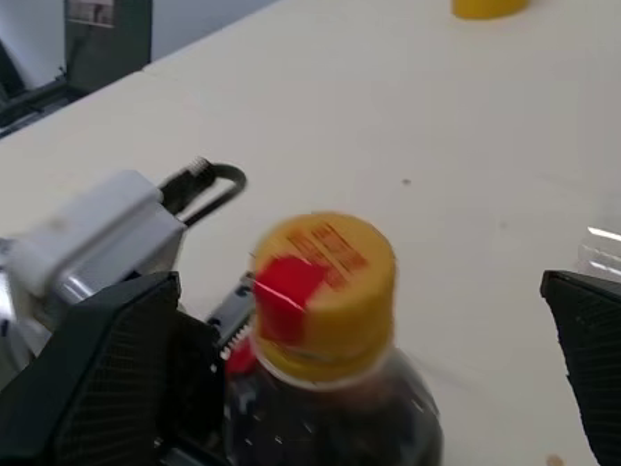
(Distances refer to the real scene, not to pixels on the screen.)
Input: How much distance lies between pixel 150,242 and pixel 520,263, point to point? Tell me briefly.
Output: Straight-line distance, pixel 150,242 to pixel 520,263: 22.1 cm.
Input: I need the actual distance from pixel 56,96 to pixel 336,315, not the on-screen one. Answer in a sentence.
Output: The actual distance between pixel 56,96 and pixel 336,315 is close to 100.4 cm.
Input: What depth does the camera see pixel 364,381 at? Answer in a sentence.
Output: Seen from the camera, pixel 364,381 lies at a depth of 12.2 cm.
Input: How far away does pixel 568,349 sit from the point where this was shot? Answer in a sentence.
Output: Pixel 568,349 is at a depth of 9.6 cm.
